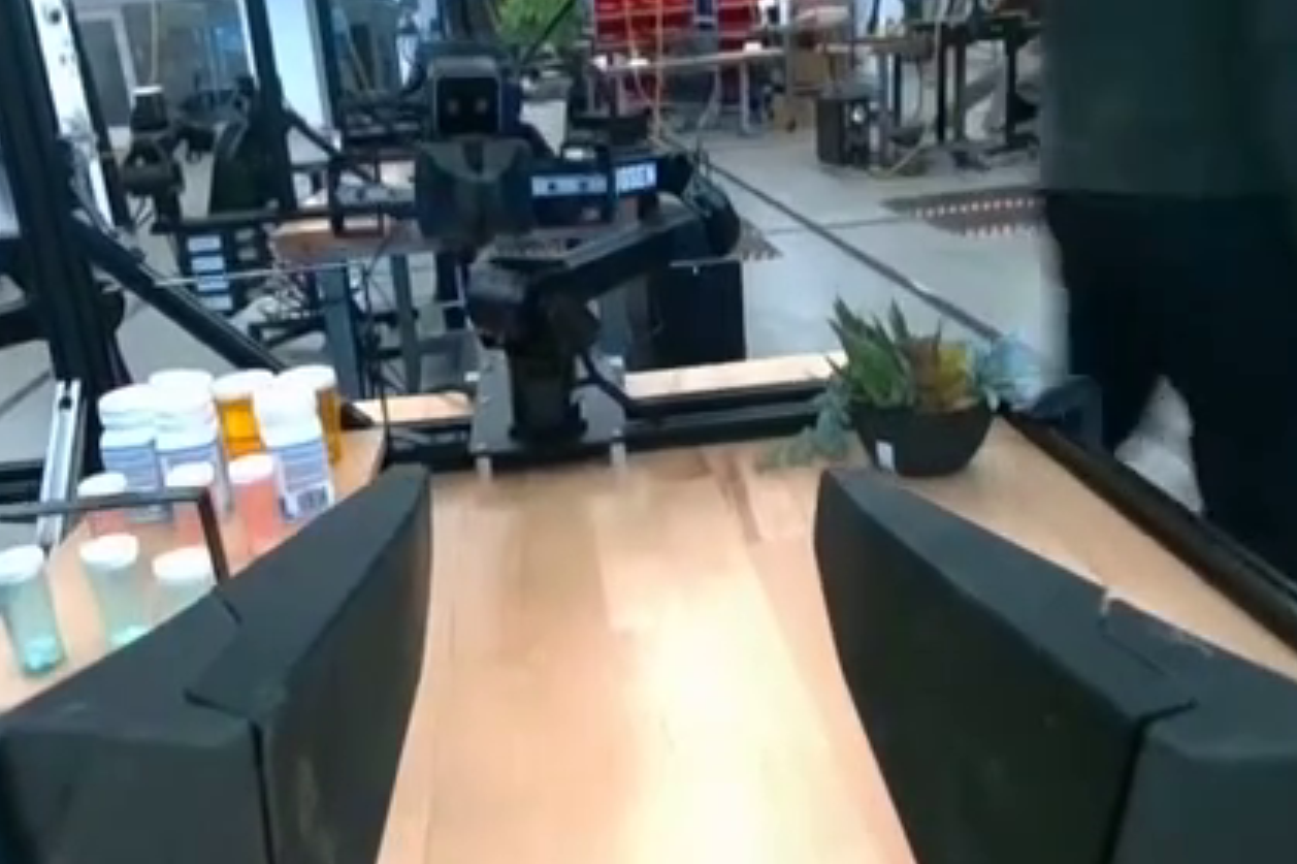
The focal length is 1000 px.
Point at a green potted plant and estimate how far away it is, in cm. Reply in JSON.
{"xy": [905, 401], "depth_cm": 68.4}
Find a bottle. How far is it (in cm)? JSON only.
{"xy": [286, 401], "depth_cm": 65.4}
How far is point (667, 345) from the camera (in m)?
2.726
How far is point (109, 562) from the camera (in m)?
0.499
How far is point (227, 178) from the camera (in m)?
2.270
